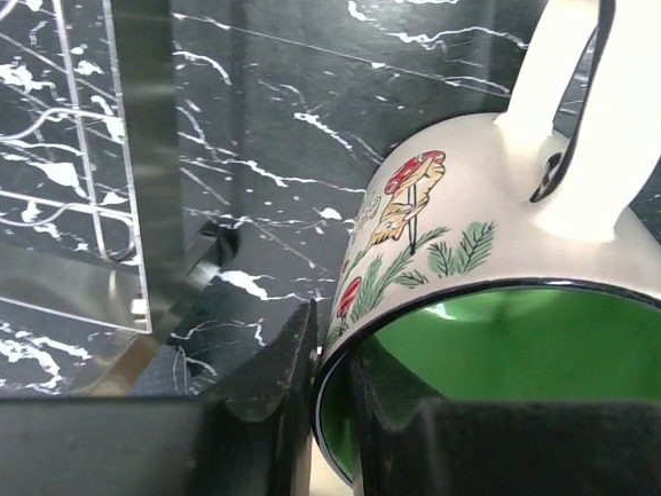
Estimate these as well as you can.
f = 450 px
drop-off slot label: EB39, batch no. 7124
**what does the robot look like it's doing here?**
Gripping a mug by its rim

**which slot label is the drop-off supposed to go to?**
EB39

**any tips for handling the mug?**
Grip it gently but securely so the rim doesn't chip and it doesn't slip.

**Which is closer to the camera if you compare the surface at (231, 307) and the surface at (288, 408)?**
The surface at (288, 408).

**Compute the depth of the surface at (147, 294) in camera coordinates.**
About 15.8 centimetres.

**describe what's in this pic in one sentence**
A dark gripper is at the rim of a cream mug with a green interior and a painted mushroom and greenery design, on a black marbled surface next to a metal wire rack.

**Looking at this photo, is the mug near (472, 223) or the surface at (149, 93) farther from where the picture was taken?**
The surface at (149, 93).

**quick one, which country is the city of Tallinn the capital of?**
Estonia

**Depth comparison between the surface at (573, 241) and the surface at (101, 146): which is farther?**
The surface at (101, 146).

